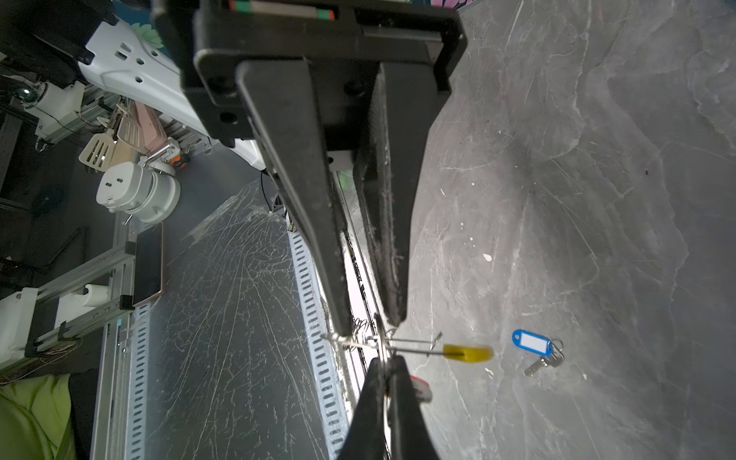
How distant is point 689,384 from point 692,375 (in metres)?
0.01

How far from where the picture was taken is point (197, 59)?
0.07 metres

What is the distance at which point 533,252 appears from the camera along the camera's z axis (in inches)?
15.10

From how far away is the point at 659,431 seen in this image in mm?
292

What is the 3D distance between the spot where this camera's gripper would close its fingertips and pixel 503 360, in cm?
32.9

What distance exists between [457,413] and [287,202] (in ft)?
1.26

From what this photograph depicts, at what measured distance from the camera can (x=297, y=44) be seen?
7.5 cm

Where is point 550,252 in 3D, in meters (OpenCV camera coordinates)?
(0.239, 0.042, 0.377)

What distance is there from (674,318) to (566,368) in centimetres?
14.1

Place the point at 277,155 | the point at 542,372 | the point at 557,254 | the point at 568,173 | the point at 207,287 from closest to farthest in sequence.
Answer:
the point at 277,155, the point at 542,372, the point at 557,254, the point at 568,173, the point at 207,287

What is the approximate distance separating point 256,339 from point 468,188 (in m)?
0.44

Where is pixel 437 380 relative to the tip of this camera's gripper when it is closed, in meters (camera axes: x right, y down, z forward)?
(0.074, 0.160, 0.271)

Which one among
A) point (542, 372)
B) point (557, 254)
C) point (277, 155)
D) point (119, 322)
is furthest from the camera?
point (119, 322)

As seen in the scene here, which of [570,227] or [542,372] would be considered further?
[570,227]

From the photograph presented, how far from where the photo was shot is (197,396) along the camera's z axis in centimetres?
44.9

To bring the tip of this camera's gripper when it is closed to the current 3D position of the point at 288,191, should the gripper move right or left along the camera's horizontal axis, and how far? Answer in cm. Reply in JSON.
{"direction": "left", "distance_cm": 2.7}

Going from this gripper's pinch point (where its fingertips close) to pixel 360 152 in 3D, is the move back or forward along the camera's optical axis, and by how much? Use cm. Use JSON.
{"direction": "forward", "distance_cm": 2.3}

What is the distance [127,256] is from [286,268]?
0.41m

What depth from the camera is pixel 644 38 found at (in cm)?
44.1

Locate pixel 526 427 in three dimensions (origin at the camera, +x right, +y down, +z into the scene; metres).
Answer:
(0.176, 0.242, 0.324)

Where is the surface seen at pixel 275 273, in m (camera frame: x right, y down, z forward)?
(-0.207, 0.091, 0.483)

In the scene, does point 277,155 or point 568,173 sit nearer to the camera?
point 277,155

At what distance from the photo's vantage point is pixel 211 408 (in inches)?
17.17

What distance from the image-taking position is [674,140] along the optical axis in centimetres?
38.0

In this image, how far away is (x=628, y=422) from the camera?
0.30 m

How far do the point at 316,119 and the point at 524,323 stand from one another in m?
0.39

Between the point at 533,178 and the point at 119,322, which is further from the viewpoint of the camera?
the point at 119,322
